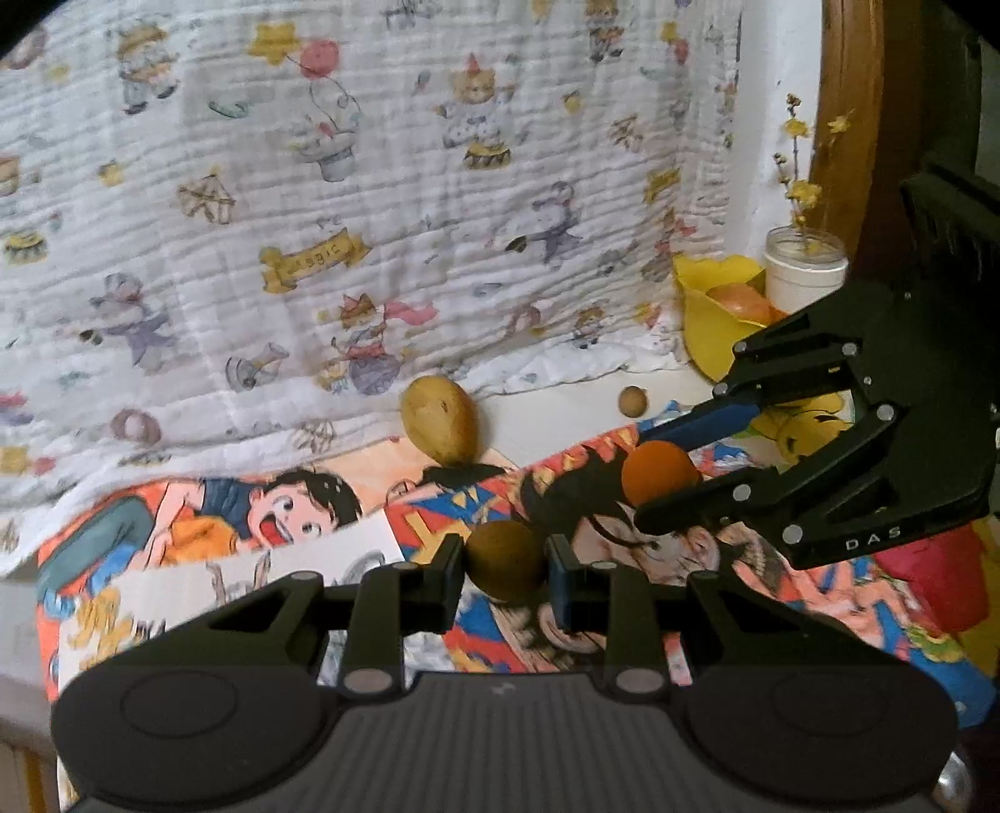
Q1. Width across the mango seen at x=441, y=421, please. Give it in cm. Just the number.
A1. 5.5

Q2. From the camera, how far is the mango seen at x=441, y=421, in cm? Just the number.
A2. 31.6

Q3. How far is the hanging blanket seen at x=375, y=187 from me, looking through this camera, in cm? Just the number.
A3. 25.3

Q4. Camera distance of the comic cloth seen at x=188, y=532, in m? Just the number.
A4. 0.253

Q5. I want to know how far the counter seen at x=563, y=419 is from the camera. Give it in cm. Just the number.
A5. 38.9

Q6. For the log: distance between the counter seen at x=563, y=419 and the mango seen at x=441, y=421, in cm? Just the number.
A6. 11.8

